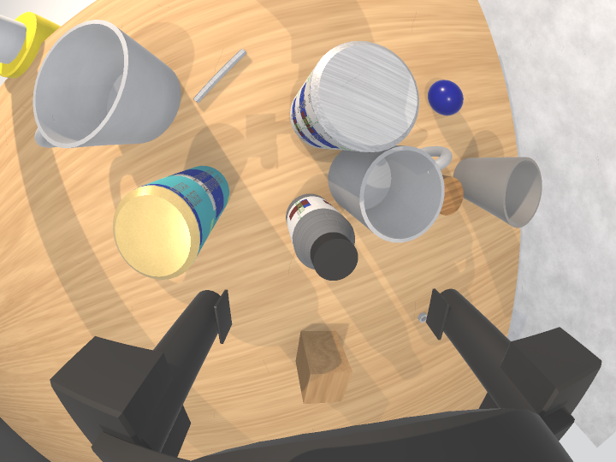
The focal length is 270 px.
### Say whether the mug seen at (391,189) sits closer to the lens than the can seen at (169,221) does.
no

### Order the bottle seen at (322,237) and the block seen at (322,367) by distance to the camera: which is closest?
the bottle

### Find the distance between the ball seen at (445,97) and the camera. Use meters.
0.218 m

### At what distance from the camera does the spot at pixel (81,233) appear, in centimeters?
23.4 cm

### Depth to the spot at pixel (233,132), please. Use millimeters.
234 mm

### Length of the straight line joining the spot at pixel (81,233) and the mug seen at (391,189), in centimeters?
35.7 cm

